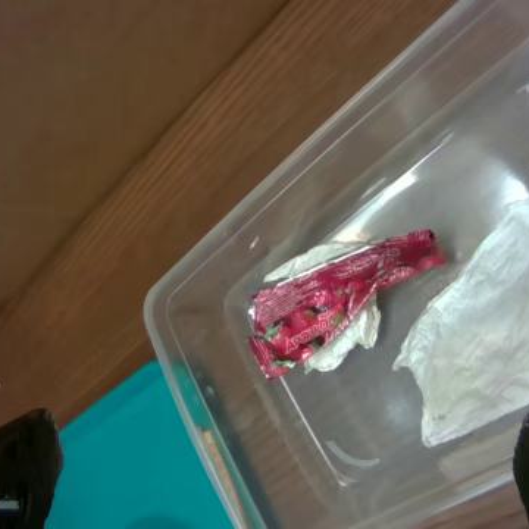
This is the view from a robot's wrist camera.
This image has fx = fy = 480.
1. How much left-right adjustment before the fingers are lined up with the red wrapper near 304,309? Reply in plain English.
The side-to-side move that centers the gripper on the red wrapper is 12 millimeters right.
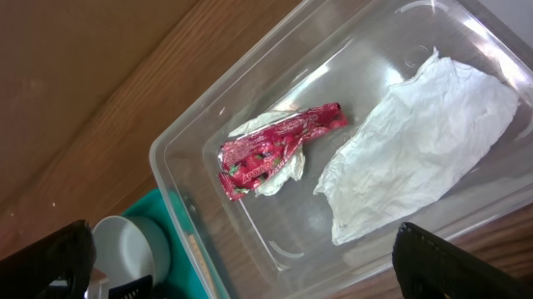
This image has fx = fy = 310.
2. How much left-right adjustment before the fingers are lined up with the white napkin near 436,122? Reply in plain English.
The side-to-side move that centers the gripper on the white napkin near 436,122 is 164 millimeters right.
